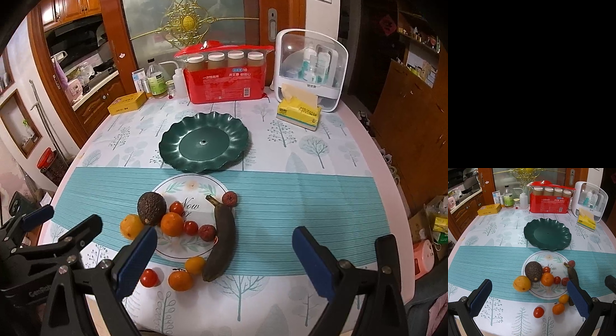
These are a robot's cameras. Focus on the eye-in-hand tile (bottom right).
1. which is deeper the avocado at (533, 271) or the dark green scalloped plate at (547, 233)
the dark green scalloped plate
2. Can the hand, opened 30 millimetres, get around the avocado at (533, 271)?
no
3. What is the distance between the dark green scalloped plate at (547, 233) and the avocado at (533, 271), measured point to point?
252 millimetres
